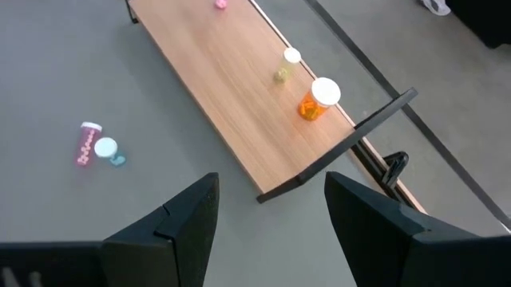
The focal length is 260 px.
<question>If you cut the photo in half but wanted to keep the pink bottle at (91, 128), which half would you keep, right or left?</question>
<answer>Left</answer>
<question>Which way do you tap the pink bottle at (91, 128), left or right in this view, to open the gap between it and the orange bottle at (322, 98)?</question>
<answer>Left</answer>
